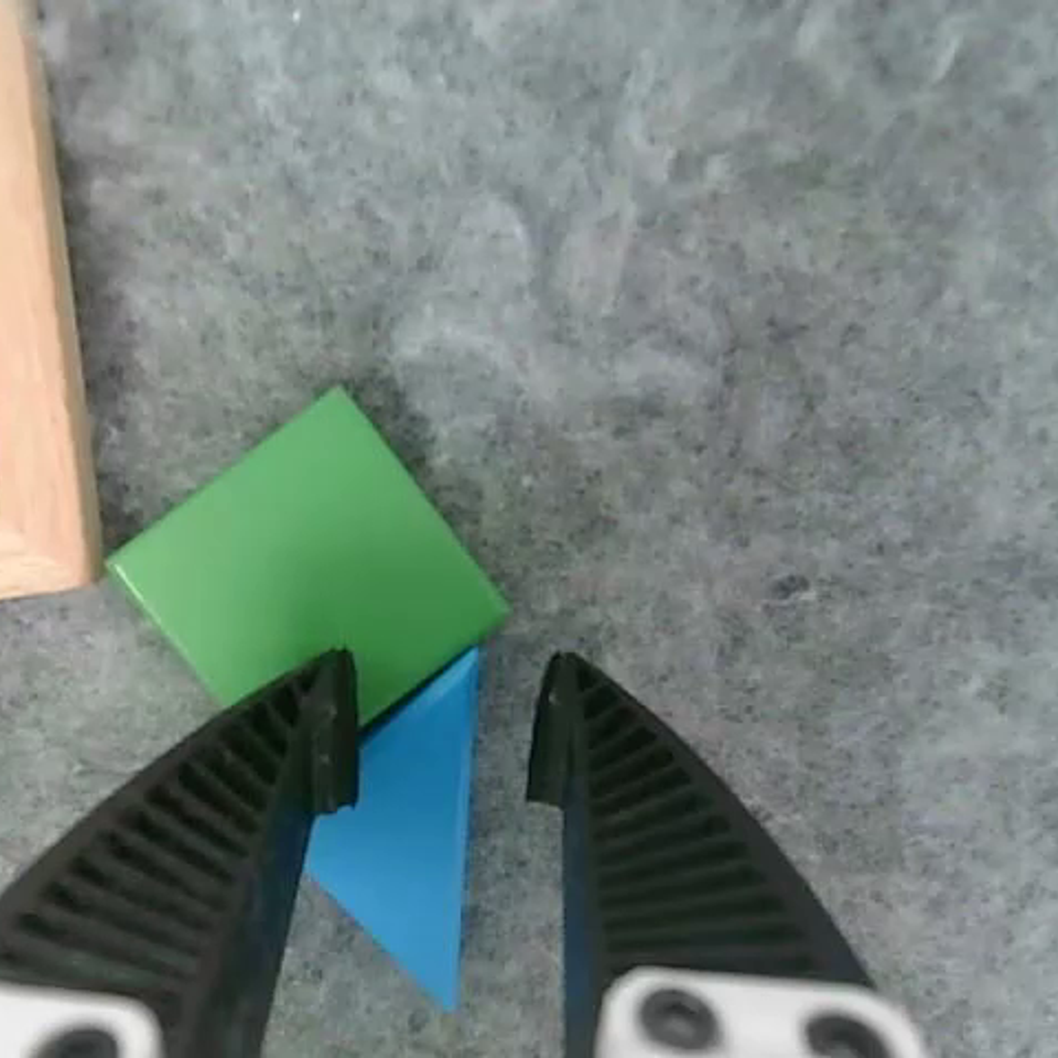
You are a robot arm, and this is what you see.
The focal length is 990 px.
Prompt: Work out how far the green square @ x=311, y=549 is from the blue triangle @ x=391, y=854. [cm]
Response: 4.0 centimeters

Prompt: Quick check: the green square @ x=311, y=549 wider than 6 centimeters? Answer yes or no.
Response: No

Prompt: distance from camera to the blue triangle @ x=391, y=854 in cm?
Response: 12.5 centimeters

